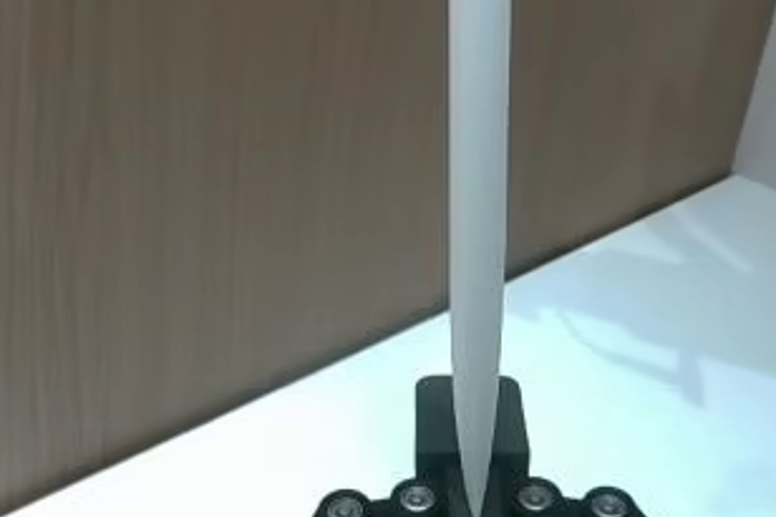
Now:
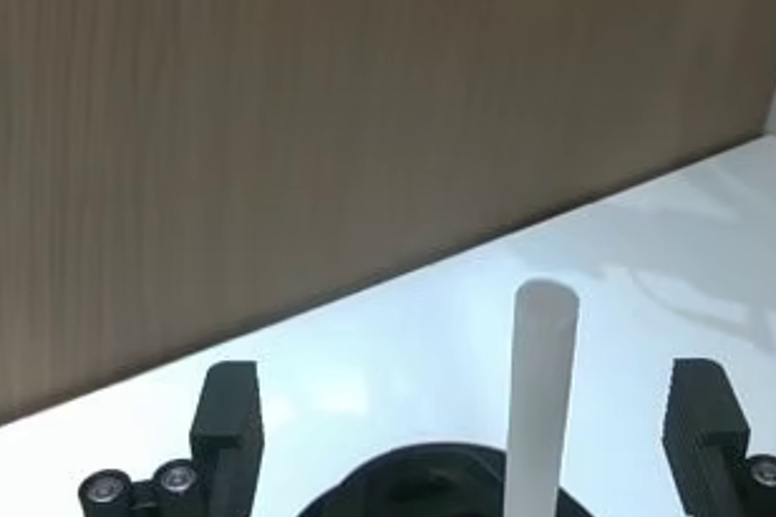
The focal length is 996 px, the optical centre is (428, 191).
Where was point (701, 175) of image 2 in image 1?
[665, 221]
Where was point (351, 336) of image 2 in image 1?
[305, 422]
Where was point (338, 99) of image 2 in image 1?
[282, 179]
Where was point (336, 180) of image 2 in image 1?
[284, 260]
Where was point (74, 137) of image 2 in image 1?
out of view
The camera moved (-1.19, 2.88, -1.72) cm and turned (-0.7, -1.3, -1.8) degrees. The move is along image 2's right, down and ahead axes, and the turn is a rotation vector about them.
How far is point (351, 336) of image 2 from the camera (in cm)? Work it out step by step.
In image 1: (305, 422)
Lens distortion: small
Corrected for the turn = (305, 422) rotated by (0.7, 1.3, 1.8) degrees = (321, 405)
Shift in y = 405 - 336 = 69 px
Pixels from centre = 405 - 191 = 214 px
Depth = (focal length × move down - pixels from centre × move ahead) / shift = (996 × 2.88 - 214 × (-1.72)) / 69 = (2868.48 - (-368.08)) / 69 = 3236.56 / 69 = 46.9 cm
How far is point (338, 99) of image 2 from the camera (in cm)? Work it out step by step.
In image 1: (282, 179)
Lens distortion: small
Corrected for the turn = (282, 179) rotated by (0.7, 1.3, 1.8) degrees = (306, 163)
Shift in y = 163 - 99 = 64 px
Pixels from centre = 163 - 191 = -28 px
Depth = (focal length × move down - pixels from centre × move ahead) / shift = (996 × 2.88 - (-28) × (-1.72)) / 64 = (2868.48 - 48.16) / 64 = 2820.32 / 64 = 44.1 cm
